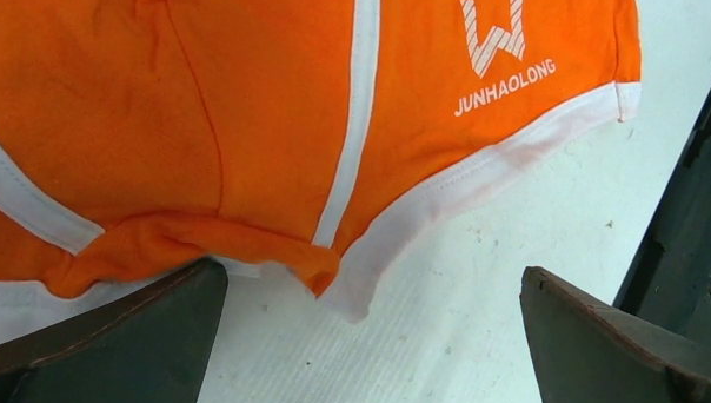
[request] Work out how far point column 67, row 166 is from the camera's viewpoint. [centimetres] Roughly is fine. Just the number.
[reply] 13
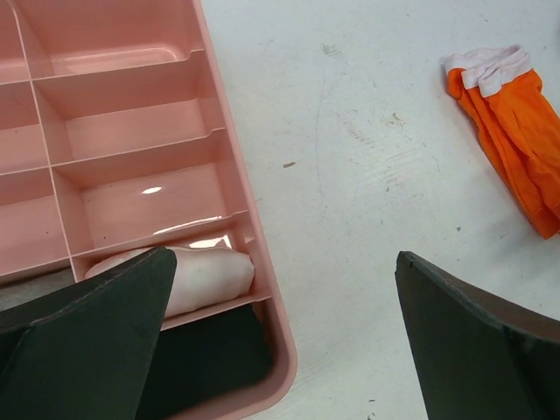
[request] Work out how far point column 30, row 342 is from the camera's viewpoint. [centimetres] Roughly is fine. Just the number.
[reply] 7
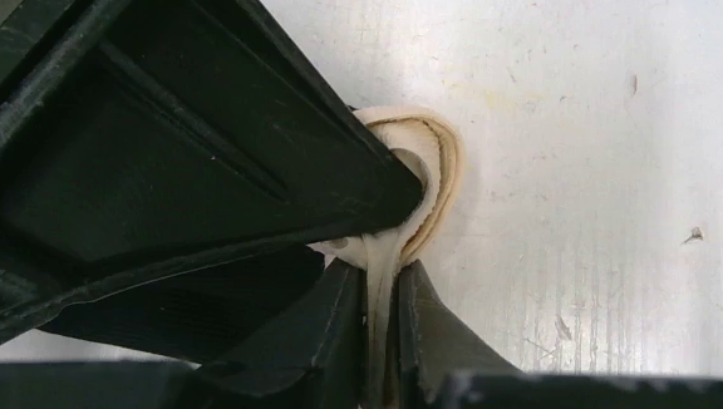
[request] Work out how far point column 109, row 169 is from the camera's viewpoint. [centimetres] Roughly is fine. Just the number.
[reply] 9
